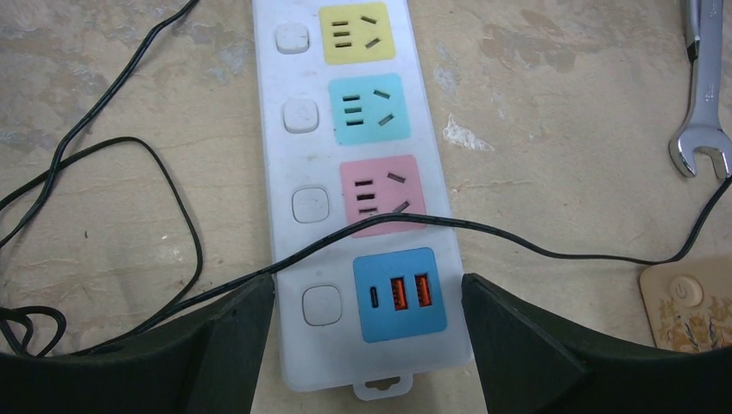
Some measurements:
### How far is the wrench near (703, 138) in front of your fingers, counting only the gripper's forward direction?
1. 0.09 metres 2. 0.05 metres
1.

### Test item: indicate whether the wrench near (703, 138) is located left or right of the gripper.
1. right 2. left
1.

